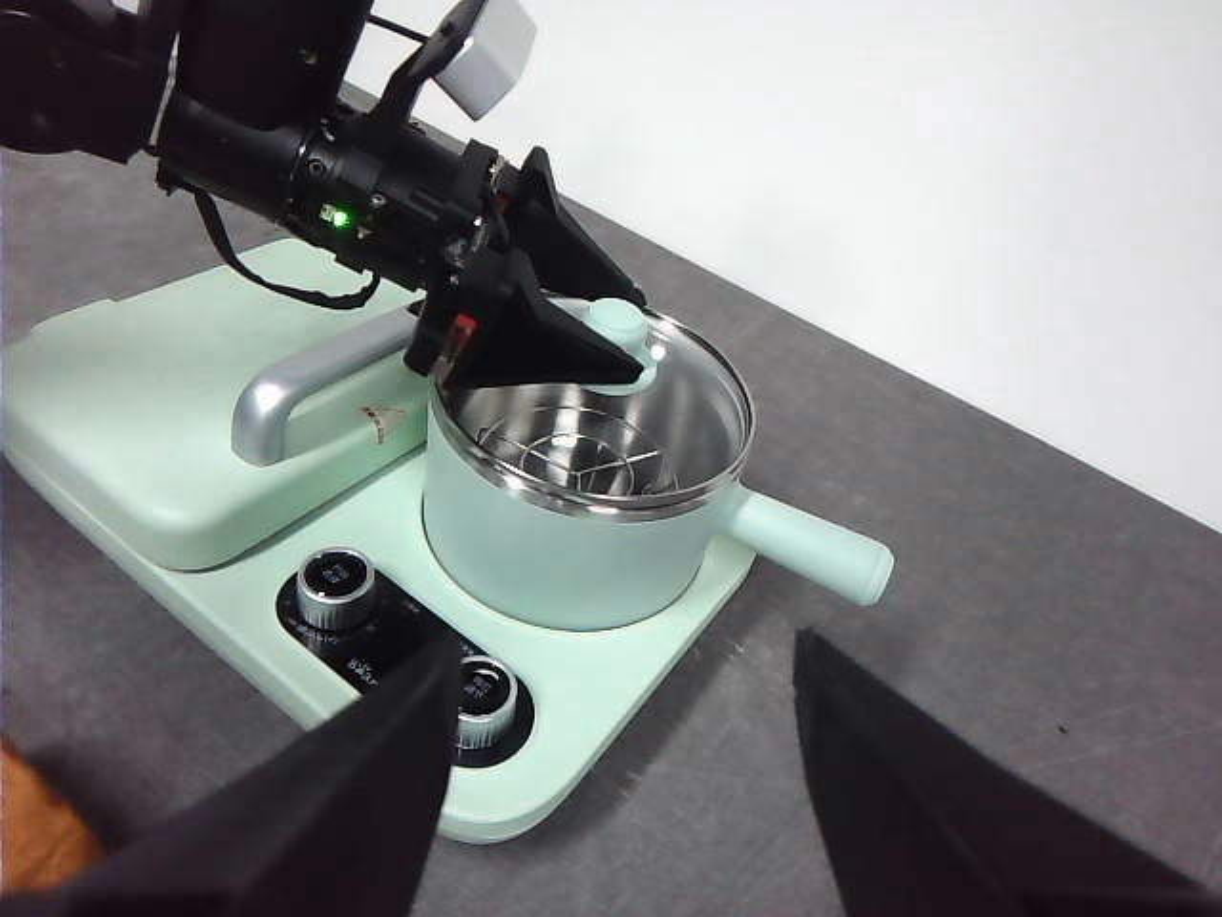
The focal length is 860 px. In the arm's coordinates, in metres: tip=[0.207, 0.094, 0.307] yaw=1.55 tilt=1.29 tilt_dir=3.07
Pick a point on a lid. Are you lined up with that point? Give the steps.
Lid: pixel (646, 447)
Where the gripper would land if lowered vertically: below the picture
Offset right in the picture ≈ 0.043 m
Offset up in the picture ≈ 0.295 m
Picture right, in the arm's axes = (cos(yaw), sin(yaw)) = (cos(1.55), sin(1.55)) = (0.021, 1.000)
Picture up, in the arm's axes = (-sin(yaw), cos(yaw)) = (-1.000, 0.021)
Move = offset right * picture right + offset up * picture up = 0.043 * (0.021, 1.000) + 0.295 * (-1.000, 0.021) = (-0.294, 0.049) m
Goal = tip + move = (0.207, 0.094) + (-0.294, 0.049) = (-0.087, 0.143) m
Distance to move = sqrt((-0.294)^2 + 0.049^2) = 0.298 m
Lined up (within 0.02 m)? 0.298 >= 0.02, so no
